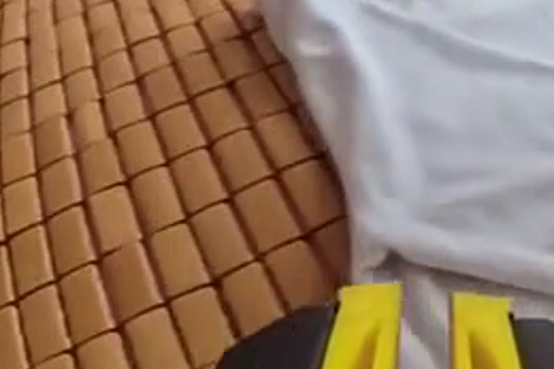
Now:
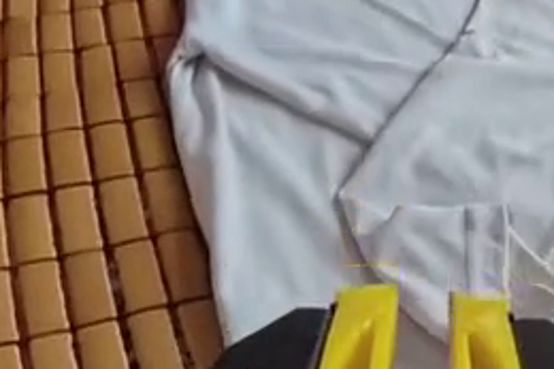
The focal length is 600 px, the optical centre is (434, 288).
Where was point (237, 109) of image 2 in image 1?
hidden
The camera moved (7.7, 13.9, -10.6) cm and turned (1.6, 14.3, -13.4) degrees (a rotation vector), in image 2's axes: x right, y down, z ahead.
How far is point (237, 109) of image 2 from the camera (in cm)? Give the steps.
Same point in image 1: hidden, so can't triangulate
Estimated depth ≈ 37.4 cm
